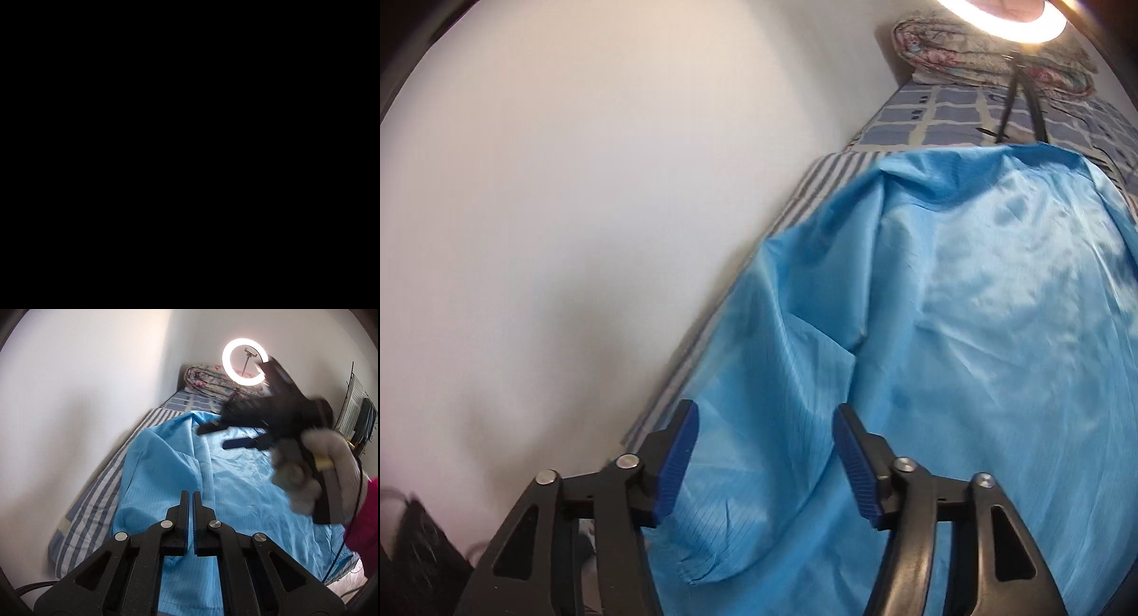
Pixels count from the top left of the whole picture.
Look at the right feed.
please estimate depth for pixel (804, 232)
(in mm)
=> 315 mm
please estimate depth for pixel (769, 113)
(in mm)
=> 379 mm
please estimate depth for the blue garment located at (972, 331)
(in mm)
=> 194 mm
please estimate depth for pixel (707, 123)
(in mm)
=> 323 mm
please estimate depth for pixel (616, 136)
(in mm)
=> 255 mm
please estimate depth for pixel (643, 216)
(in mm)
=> 314 mm
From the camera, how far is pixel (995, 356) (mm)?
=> 174 mm
